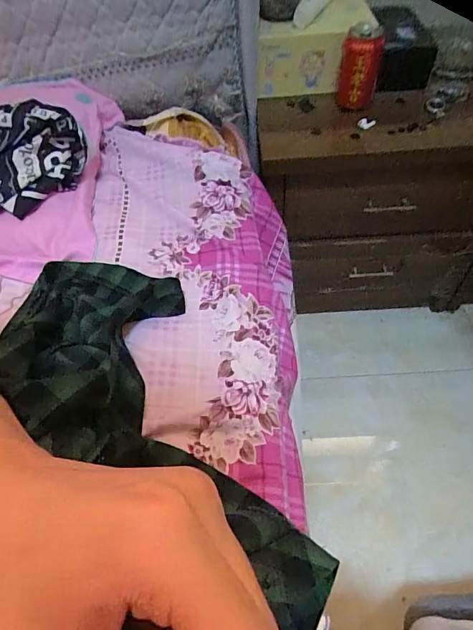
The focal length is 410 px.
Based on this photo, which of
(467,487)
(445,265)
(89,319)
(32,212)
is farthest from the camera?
(445,265)

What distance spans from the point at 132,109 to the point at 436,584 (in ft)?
3.26

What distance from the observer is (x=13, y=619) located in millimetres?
109

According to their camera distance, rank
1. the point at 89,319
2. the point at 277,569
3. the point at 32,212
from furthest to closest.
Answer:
the point at 32,212 > the point at 89,319 > the point at 277,569

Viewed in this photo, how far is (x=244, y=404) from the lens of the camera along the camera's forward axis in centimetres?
45.7

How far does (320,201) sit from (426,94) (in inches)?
9.75

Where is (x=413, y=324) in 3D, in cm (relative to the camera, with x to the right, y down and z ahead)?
(43.3, 2.4, 99.9)

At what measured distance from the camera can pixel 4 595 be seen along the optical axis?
0.365 feet

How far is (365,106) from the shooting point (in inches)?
28.23

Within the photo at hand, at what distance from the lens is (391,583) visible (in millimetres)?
729

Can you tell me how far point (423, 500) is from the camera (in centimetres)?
78.5

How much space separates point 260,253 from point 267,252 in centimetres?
9.7

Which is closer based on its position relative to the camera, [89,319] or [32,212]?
[89,319]

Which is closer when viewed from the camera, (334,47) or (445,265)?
(334,47)

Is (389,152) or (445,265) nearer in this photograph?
(389,152)

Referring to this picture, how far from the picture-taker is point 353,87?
69.1 cm

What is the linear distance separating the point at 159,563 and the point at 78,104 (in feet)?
2.51

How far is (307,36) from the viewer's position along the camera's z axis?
2.161ft

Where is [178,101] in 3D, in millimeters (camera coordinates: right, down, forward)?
(-108, -397, 759)

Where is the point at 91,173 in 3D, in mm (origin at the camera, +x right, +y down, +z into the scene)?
(-227, -222, 641)

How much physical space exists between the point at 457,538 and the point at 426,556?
2.61 inches

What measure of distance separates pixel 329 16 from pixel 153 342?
2.177 feet

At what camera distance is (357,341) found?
38.64 inches
